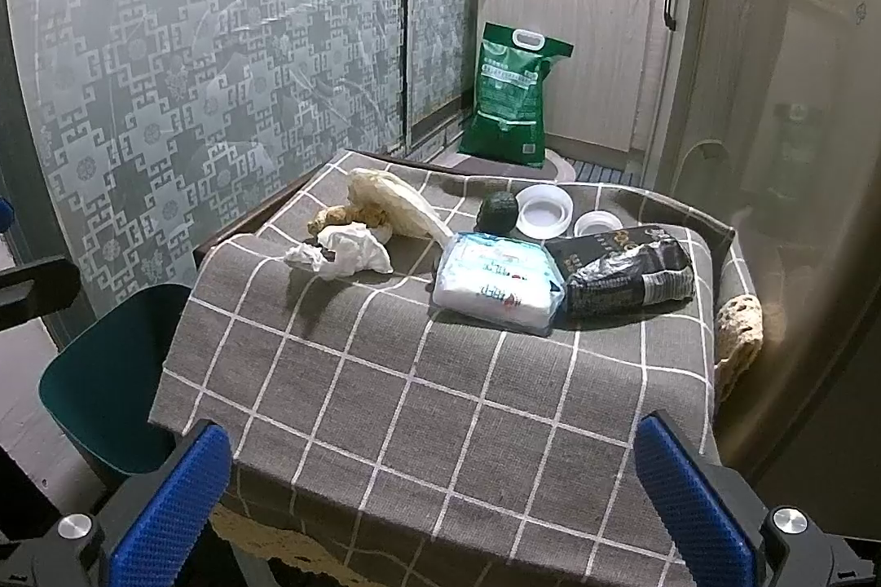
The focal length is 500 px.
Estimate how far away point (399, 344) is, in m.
0.22
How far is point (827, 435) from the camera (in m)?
0.21
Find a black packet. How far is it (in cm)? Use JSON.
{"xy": [641, 266], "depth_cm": 23.7}
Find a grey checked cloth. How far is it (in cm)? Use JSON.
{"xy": [455, 457], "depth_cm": 19.6}
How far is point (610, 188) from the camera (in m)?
0.32
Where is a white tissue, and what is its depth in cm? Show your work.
Location: (356, 248)
Edge pixels: (284, 257), (384, 247)
Span in pixels = √((384 − 284)² + (257 − 247)²) = 100 px
Physical span ≈ 5.3 cm
Distance from the camera = focal length × physical span ÷ span in pixels = 500 × 5.3 ÷ 100 = 26.5 cm
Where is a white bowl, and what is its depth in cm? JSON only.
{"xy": [542, 204], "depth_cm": 32.8}
